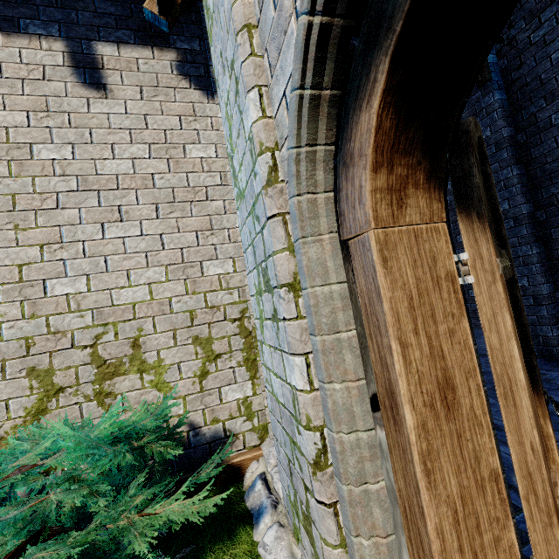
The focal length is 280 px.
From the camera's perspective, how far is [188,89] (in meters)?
3.64

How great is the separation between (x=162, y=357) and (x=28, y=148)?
2.72 m

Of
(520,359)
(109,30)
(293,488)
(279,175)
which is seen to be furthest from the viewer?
(109,30)

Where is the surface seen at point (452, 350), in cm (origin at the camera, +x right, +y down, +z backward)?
(64, 26, -103)

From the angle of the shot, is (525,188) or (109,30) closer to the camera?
(109,30)

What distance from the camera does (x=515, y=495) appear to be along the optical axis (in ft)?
7.27

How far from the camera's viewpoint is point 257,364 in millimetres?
3451

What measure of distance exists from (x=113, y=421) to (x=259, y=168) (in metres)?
2.22

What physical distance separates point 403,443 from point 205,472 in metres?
1.88

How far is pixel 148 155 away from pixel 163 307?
186cm

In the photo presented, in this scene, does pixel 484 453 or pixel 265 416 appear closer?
pixel 484 453

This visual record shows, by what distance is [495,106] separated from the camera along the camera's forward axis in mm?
5289

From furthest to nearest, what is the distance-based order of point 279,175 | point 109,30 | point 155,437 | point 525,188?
1. point 525,188
2. point 109,30
3. point 155,437
4. point 279,175

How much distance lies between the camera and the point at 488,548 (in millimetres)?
973

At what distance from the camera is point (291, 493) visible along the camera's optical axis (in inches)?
76.4

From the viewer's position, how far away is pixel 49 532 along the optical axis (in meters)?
1.68

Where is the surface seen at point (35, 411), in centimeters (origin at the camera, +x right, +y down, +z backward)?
(-243, 132, -279)

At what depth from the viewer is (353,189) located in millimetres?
1056

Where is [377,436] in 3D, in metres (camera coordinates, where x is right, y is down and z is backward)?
(0.40, 0.63, -1.13)

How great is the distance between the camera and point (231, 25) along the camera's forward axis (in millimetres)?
1729

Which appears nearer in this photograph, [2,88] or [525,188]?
[2,88]

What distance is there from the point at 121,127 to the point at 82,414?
128 inches

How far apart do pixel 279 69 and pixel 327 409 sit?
62.1 inches
